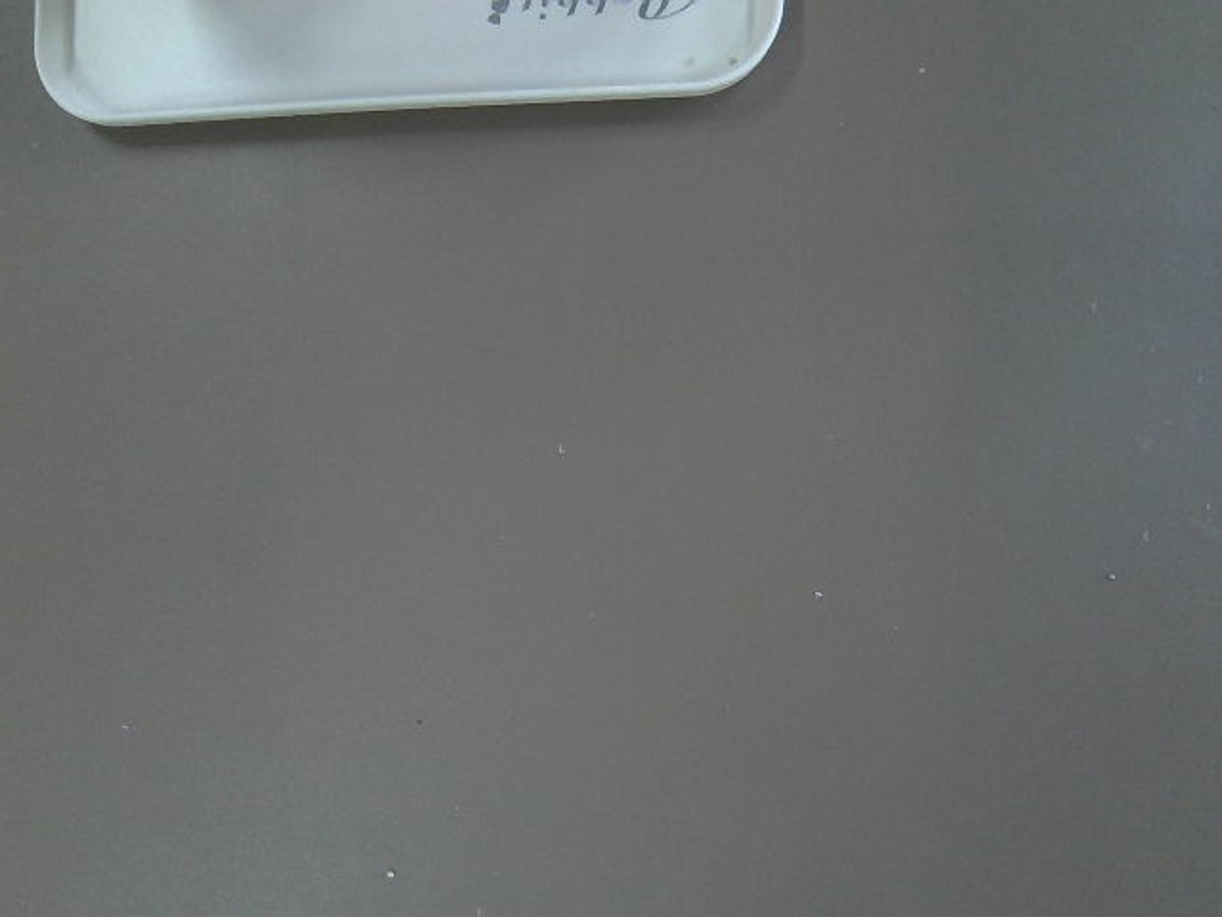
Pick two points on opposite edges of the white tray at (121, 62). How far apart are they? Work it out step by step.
Actual span ≈ 29.8 cm
Opposite edges: (37, 62), (757, 62)
Apparent span = 757 - 37 = 720 px
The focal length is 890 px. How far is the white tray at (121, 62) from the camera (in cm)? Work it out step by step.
Depth = focal length × actual span / apparent span = 890 × 29.8 / 720 = 36.8 cm
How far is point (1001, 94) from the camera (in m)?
0.341
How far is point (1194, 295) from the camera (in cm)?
33.2
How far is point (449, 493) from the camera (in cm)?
35.5
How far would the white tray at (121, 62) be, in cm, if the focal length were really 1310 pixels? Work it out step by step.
Depth = focal length × actual span / apparent span = 1310 × 29.8 / 720 = 54.2 cm
